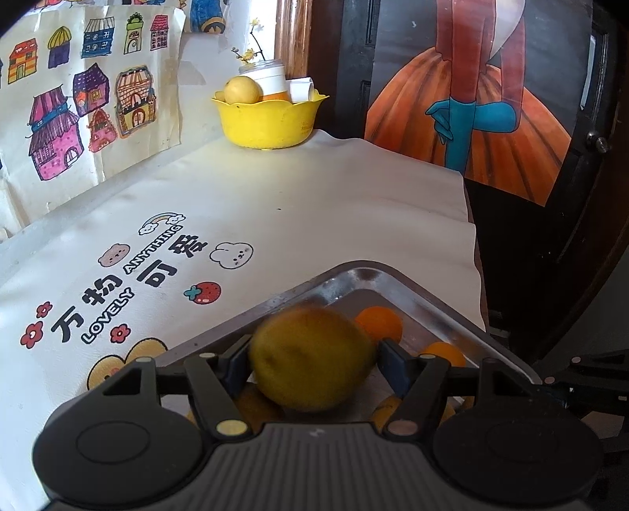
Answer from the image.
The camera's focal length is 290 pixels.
How much is the distance from the surface at <182, 390> to the surface at <436, 197> in inches? Just the number. Answer: 16.3
How much is the distance from the surface at <274, 271> to the surface at <112, 79> in inches? Just the number. Answer: 14.0
How much is the distance from the surface at <121, 105> to the surface at <149, 298> in inches? Just the number. Answer: 11.8
Say the depth of the surface at <112, 79>. Give it in inches. Just the number. Answer: 10.0
Along the viewing direction, how far away is the surface at <436, 197> in inches? Just the number. Answer: 15.8
Let me know the depth of the surface at <274, 271>. Give it in inches. Just the number. Answer: 10.1
